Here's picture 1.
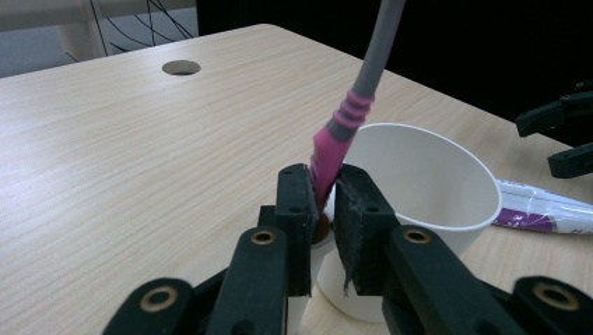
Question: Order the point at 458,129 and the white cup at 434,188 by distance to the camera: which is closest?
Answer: The white cup at 434,188.

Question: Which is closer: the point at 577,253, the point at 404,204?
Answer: The point at 404,204.

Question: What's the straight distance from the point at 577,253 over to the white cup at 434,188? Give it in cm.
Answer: 17.4 centimetres.

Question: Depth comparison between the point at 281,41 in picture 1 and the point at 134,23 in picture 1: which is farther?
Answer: The point at 134,23 in picture 1.

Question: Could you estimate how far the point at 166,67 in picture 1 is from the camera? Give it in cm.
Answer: 40.0 centimetres.

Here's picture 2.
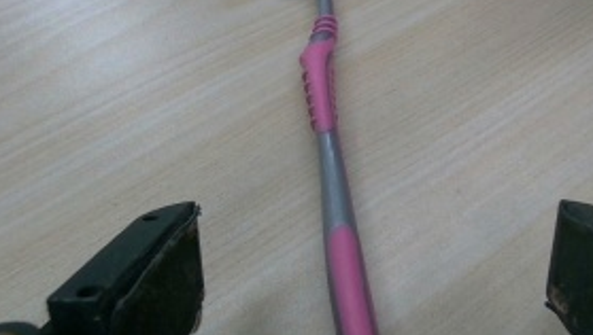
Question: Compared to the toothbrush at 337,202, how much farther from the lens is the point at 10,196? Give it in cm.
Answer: 2.8 centimetres.

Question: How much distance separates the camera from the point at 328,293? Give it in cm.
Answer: 11.9 centimetres.

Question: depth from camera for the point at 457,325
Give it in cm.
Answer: 10.8 centimetres.

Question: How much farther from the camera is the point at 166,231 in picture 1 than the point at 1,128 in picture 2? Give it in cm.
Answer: 4.7 centimetres.

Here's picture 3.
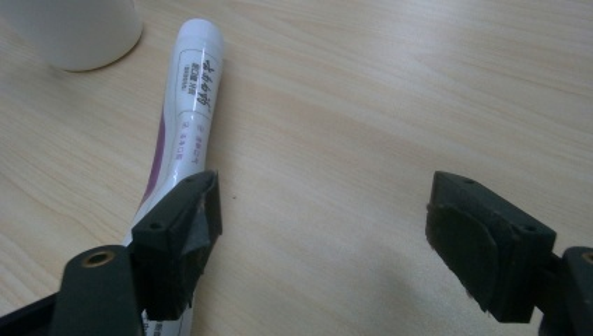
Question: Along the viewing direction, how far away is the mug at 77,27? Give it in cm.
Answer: 17.8 centimetres.

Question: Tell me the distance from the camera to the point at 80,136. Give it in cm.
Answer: 17.5 centimetres.

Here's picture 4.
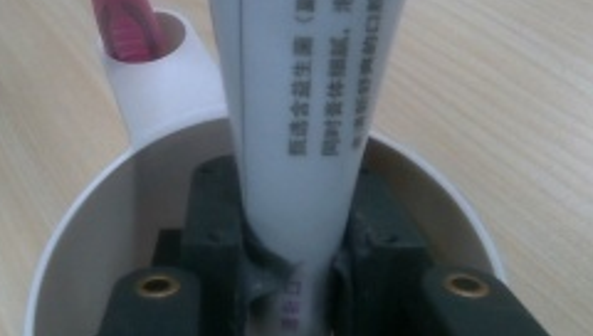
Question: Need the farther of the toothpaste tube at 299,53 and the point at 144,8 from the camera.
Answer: The point at 144,8.

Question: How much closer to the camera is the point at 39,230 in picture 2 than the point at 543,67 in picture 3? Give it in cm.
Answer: 3.8 centimetres.

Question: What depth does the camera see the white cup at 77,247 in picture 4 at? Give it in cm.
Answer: 9.5 centimetres.

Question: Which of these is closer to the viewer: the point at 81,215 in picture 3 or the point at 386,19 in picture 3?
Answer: The point at 81,215 in picture 3.

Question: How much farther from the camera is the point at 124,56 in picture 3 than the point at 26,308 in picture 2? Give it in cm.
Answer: 7.9 centimetres.

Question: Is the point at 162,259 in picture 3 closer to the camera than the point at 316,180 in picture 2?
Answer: Yes.

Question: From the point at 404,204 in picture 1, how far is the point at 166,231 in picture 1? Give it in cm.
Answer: 16.3 centimetres.

